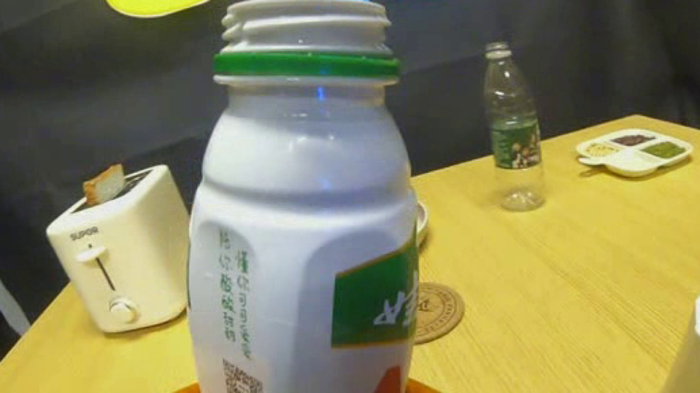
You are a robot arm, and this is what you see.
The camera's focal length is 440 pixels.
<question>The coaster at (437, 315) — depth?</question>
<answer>Close to 35.9 cm.</answer>
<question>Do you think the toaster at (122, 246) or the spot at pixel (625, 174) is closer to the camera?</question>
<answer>Looks like the toaster at (122, 246).</answer>
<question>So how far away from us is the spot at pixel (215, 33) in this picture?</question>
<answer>The camera is 69.5 cm from the spot at pixel (215, 33).</answer>
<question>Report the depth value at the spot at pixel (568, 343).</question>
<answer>It's 28.9 cm away.</answer>
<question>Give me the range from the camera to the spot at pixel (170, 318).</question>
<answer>Roughly 44.0 cm.</answer>
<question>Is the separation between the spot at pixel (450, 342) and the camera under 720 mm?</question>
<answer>Yes</answer>
